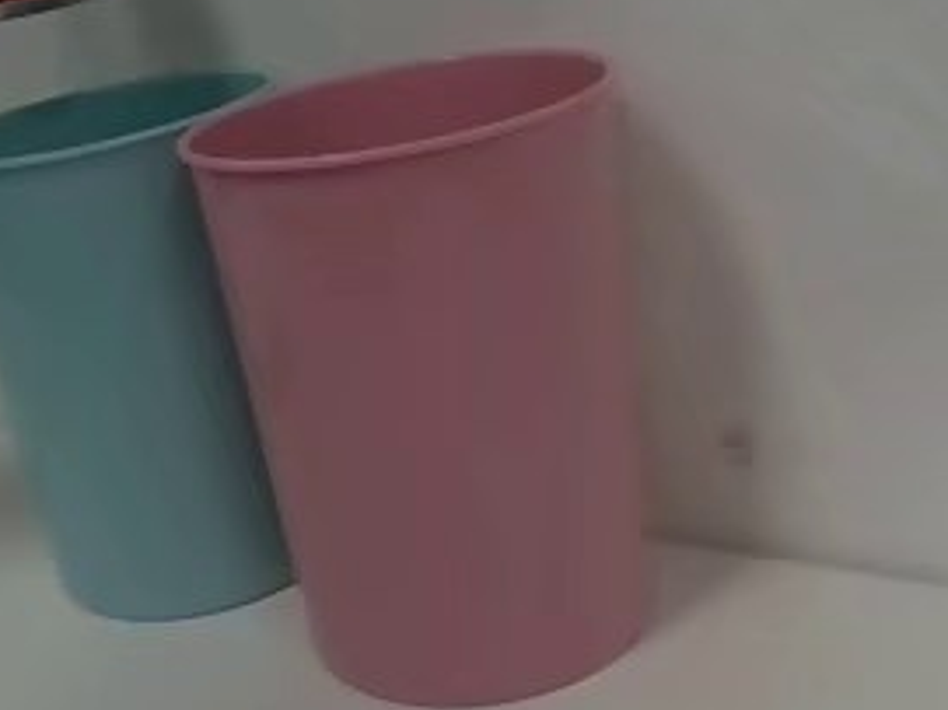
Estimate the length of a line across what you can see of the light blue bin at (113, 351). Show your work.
Actual size ≈ 26.1 cm
Edge pixels: (91, 89), (117, 617)
Size in pixels = √((117 − 91)² + (617 − 89)²) = 529 px
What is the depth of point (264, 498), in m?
0.63
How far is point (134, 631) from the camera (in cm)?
64.4
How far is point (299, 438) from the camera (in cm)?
51.0
